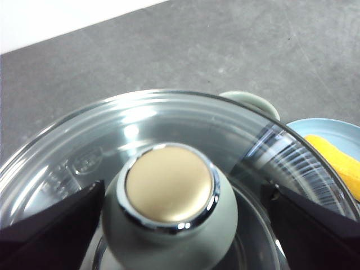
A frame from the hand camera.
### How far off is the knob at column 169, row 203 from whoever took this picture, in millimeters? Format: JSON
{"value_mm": 107}

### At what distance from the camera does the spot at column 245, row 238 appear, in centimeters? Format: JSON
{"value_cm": 22.8}

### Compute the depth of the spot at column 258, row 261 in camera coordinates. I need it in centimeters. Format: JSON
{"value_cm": 21.9}

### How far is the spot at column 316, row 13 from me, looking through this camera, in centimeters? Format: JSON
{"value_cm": 59.8}

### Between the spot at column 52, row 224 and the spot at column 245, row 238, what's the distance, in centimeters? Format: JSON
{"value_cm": 18.3}

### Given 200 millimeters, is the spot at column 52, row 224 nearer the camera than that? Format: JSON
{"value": true}

